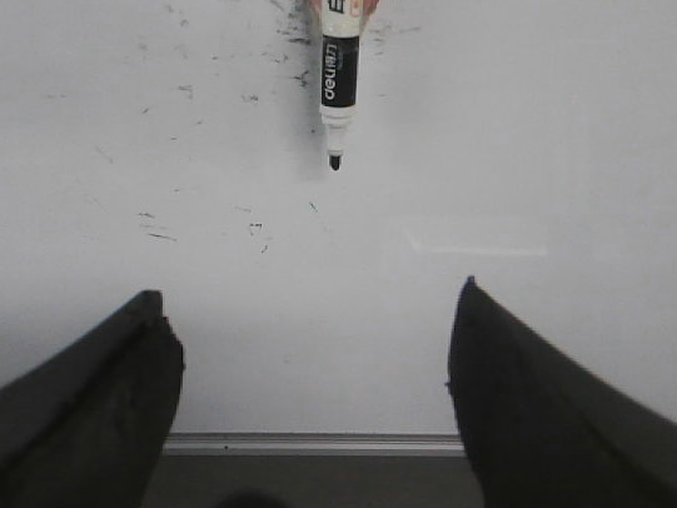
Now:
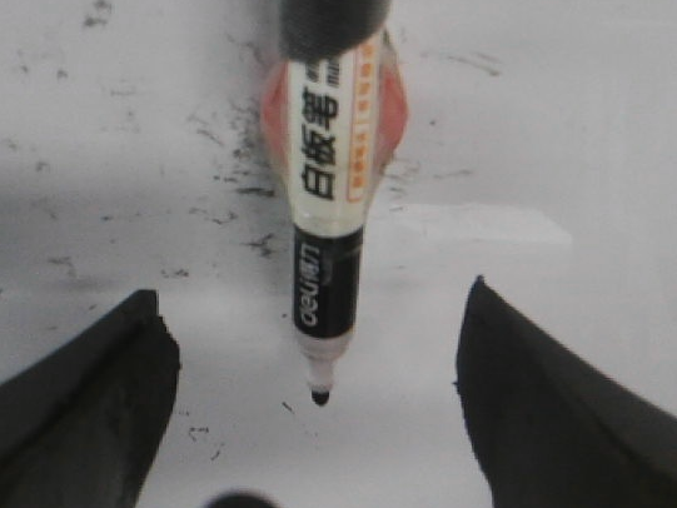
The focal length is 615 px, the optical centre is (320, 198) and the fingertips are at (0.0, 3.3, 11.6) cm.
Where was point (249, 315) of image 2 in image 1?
[293, 132]
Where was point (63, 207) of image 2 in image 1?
[191, 50]
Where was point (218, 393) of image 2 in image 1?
[269, 194]
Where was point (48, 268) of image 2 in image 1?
[177, 93]
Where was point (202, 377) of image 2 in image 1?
[260, 180]
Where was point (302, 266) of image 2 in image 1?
[326, 59]
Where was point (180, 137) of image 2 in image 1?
[260, 4]
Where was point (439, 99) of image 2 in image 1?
out of view
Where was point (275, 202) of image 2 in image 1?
[311, 48]
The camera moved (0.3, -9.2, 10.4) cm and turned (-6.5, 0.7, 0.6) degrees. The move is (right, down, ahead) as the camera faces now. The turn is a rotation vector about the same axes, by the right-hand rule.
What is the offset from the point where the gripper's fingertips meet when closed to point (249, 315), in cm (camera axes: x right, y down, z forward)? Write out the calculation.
In image 1: (293, 132)
Lens distortion: small
Without the rotation = (293, 132) rotated by (6.5, -0.7, -0.6) degrees = (284, 61)
Shift in y = 61 - 315 = -254 px
Pixels from centre = 61 - 198 = -137 px
Depth = (focal length × move down - pixels from centre × move ahead) / shift = (615 × (-9.2) - (-137) × 10.4) / (-254) = (-5658 - (-1424.8)) / (-254) = -4233.2 / (-254) = 16.7 cm
Right of the camera = (x - centre x) × depth / focal length = (249 - 320) × 16.7 / 615 = -1.9 cm
Down from the camera = (y - centre y) × depth / focal length = (315 - 198) × 16.7 / 615 = 3.2 cm
From the fingertips = (right, down, depth) - fingertips = (-1.9, 3.2, 16.7) - (0.0, 3.3, 11.6) = (-1.9, -0.1, 5.1) cm
Between the fingers? no
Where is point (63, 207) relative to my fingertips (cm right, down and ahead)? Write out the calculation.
In image 1: (191, 50)
Lens distortion: small
Without the rotation = (191, 50) rotated by (6.5, -0.7, -0.6) degrees = (177, -25)
Shift in y = -25 - 207 = -232 px
Pixels from centre = -25 - 198 = -223 px
Depth = (focal length × move down - pixels from centre × move ahead) / shift = (615 × (-9.2) - (-223) × 10.4) / (-232) = (-5658 - (-2319.2)) / (-232) = -3338.8 / (-232) = 14.4 cm
Right of the camera = (x - centre x) × depth / focal length = (63 - 320) × 14.4 / 615 = -6.0 cm
Down from the camera = (y - centre y) × depth / focal length = (207 - 198) × 14.4 / 615 = 0.2 cm
From the fingertips = (right, down, depth) - fingertips = (-6.0, 0.2, 14.4) - (0.0, 3.3, 11.6) = (-6.0, -3.1, 2.8) cm
Between the fingers? no
